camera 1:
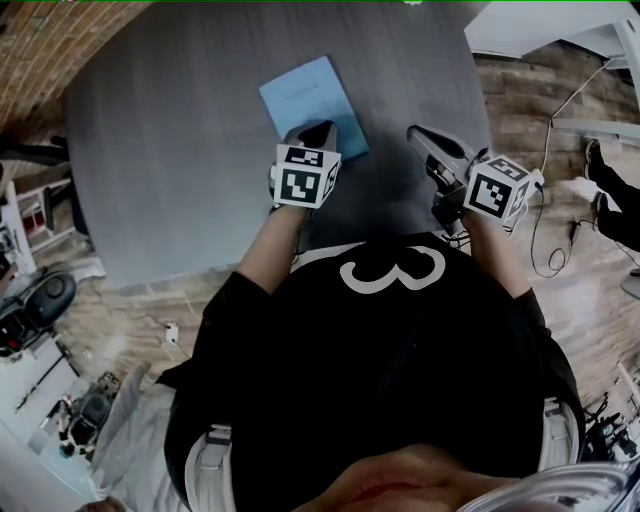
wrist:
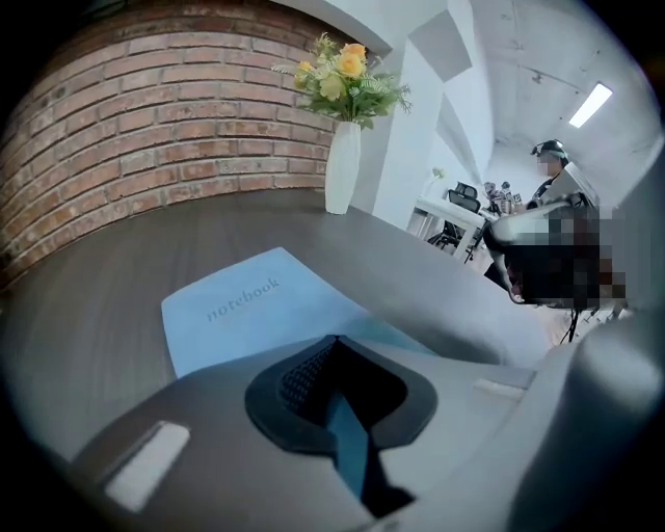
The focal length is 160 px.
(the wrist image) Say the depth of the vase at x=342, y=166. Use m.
0.315 m
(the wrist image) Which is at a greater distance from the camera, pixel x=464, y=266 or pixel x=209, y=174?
pixel x=209, y=174
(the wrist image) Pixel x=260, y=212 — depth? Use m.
0.320 m
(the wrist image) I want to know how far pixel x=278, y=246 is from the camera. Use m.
0.221 m
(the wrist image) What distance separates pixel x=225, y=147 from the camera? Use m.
0.343 m
